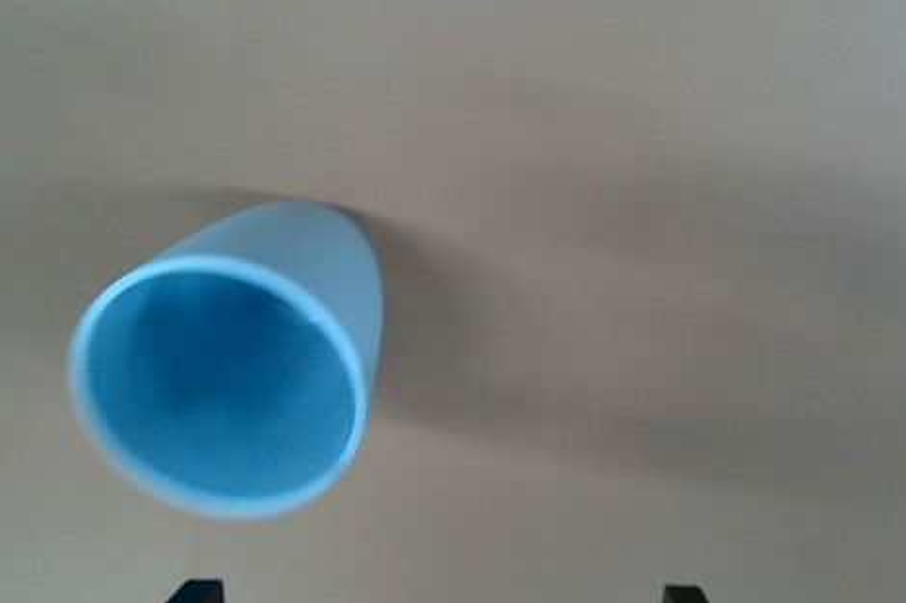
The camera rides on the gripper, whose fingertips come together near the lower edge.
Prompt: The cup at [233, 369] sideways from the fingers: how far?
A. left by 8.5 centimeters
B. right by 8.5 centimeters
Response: A

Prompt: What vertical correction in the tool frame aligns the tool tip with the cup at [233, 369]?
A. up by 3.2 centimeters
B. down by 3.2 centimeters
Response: A

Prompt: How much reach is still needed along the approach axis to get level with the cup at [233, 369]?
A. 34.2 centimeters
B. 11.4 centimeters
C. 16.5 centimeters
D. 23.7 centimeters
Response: B

